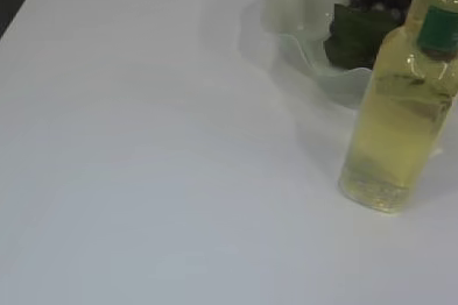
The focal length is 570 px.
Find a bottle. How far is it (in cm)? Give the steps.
Pixel: (421, 68)
Edge pixels: (373, 68), (452, 100)
Apparent size = √((452 - 373)² + (100 - 68)²) = 85 px
Real size ≈ 5.7 cm
Depth = focal length × real size / apparent size = 570 × 5.7 / 85 = 38.2 cm
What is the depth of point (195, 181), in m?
0.475
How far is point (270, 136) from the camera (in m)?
0.515
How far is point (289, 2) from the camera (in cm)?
58.4
